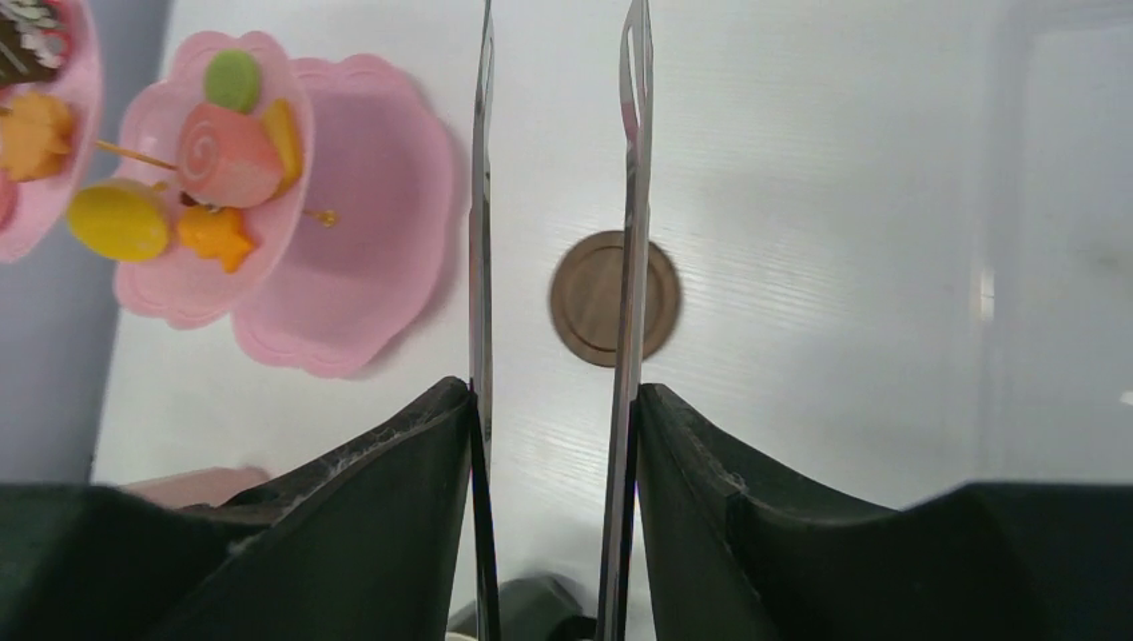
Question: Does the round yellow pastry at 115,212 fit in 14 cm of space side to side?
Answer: Yes

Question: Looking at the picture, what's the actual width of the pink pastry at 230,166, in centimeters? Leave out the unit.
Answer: 6.3

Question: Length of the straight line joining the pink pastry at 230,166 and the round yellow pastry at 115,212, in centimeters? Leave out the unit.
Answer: 11.2

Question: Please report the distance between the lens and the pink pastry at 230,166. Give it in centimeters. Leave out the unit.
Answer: 31.9

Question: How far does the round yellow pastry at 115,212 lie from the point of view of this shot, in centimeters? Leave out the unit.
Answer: 36.5

